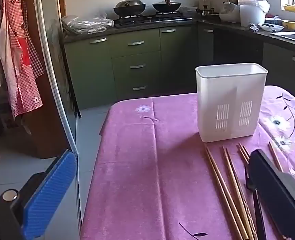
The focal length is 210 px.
How much distance separates the camera from the chopsticks at pixel column 228, row 197? I need it in centimetres. Roughly is fine. 32 cm
Find the distance between the holder at pixel column 230, row 102 and the camera. I need it in centimetres. Roughly is fine. 39 cm
What depth does the camera see the fork at pixel column 256, row 210 at? I need it in centimetres. Roughly is fine. 28 cm
Which is farther out, point column 150, row 36 or point column 217, row 188? point column 150, row 36
I want to know how far point column 186, row 216 is from the camera. I need it in centimetres. Roughly is fine. 30 cm
camera to point column 288, row 88 distance pls
I need it in centimetres. Roughly is fine. 100 cm
Point column 127, row 186: less than 90 cm from camera? yes
Where along the depth axis is point column 108, row 16, counting from the camera? I need it in centimetres. Roughly is fine. 205 cm
